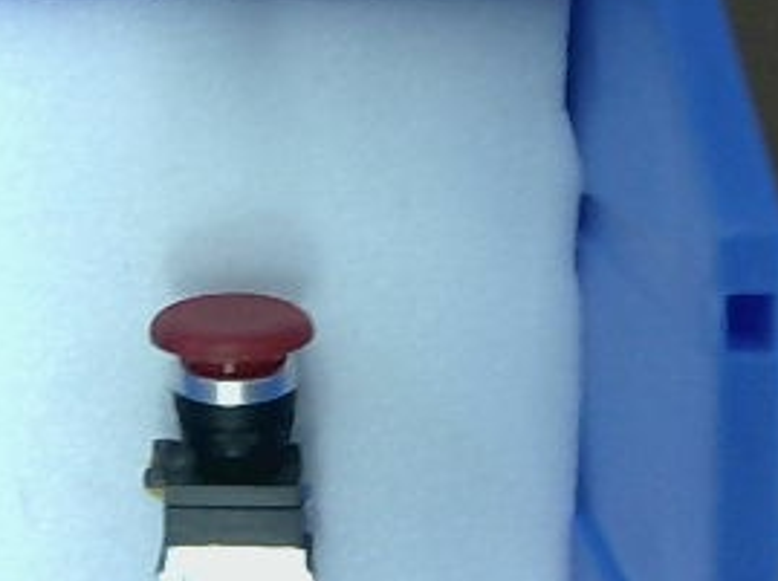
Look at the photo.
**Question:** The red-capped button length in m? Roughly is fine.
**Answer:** 0.04

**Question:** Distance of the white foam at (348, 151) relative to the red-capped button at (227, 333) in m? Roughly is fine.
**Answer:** 0.06

